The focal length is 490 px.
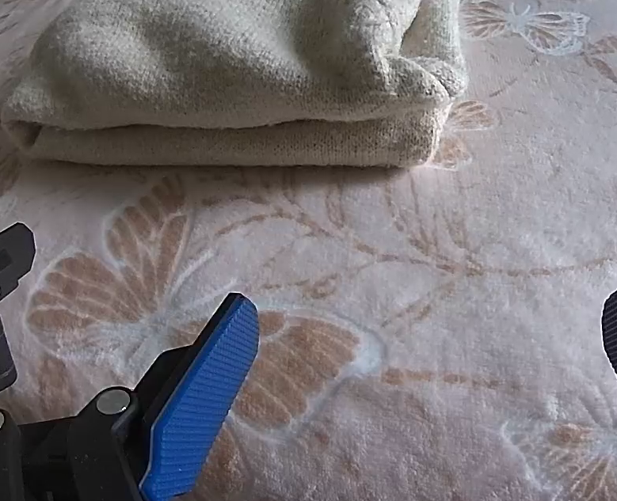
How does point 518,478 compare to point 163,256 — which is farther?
point 163,256

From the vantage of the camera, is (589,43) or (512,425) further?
(589,43)

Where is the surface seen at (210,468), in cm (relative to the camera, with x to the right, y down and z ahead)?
(-3.7, 7.5, 15.4)

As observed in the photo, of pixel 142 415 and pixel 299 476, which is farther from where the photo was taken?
pixel 299 476

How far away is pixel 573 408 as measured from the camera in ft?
0.470

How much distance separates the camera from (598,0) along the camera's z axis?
0.319 m

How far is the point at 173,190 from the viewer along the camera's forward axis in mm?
235

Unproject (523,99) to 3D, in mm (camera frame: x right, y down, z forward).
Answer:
(119, -84, 243)

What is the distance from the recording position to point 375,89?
0.587 feet

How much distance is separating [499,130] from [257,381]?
6.68 inches

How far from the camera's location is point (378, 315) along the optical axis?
177mm

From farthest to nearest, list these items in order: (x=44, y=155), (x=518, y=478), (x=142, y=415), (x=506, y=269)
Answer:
(x=44, y=155)
(x=506, y=269)
(x=518, y=478)
(x=142, y=415)

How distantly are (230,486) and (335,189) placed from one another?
0.134 metres

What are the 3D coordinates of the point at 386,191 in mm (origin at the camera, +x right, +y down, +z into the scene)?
(35, -26, 214)

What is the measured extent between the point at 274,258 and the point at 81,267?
0.309ft

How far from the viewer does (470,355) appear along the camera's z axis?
162 mm

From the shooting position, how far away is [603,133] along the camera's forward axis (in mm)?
218

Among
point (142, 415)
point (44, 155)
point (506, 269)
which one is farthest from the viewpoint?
point (44, 155)

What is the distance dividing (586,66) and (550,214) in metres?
0.145

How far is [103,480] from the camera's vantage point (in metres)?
0.066

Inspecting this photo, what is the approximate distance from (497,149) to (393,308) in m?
0.102

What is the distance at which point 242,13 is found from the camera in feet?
0.698
